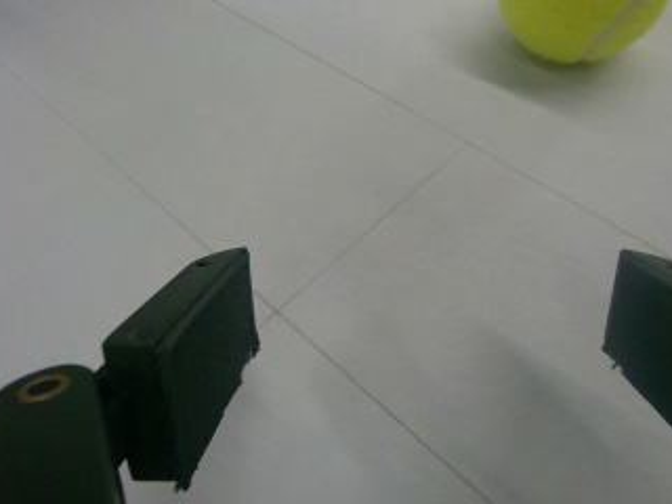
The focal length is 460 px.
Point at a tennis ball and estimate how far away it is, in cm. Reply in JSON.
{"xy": [570, 30], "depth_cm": 16.6}
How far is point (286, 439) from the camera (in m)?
0.110
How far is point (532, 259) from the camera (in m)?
0.141
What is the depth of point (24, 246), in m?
0.140
